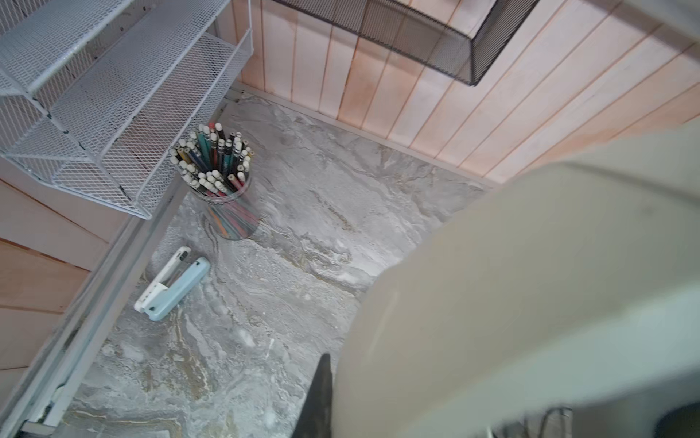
How much greater is the camera distance to pixel 255,44 than to pixel 328,333? Give it in centimeters. Answer in JSON.
Answer: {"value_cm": 8.9}
What distance is pixel 497,166 from the camera at? Give it in centimeters. Answer in JSON.
Answer: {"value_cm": 64.2}
Calculate the distance from pixel 196,364 to pixel 255,44. Give it in centimeters. Answer in JSON.
Answer: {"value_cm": 56.9}
whether pixel 247,68 is farther from the viewer than pixel 196,364
Answer in JSON.
Answer: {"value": true}
What's the range from the camera to pixel 388,62? Give it in centimeters. Answer in JSON.
Answer: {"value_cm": 48.9}
Tell me how far into the scene pixel 353,91 sits, measured from the camera. Give it in centimeters. Answer in JSON.
Answer: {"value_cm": 55.6}
Distance between pixel 328,333 and pixel 247,68 please
Give it in centimeters. Answer in JSON.
Answer: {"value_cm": 56.5}
